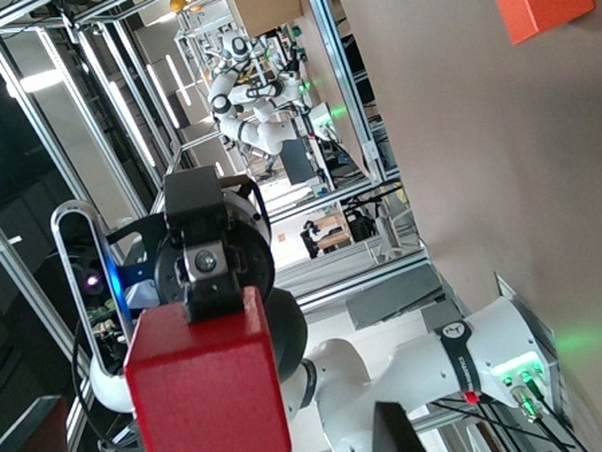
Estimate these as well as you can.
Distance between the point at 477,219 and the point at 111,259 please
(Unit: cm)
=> Around 77.7 centimeters, point to point.
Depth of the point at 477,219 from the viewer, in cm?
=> Looks like 98.3 centimeters.
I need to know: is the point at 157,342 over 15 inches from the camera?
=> no
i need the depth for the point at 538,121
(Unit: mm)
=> It's about 603 millimeters away.
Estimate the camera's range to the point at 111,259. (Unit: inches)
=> The point at 111,259 sits about 13.9 inches away.
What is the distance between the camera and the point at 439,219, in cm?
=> I'd say 129.4 centimeters.
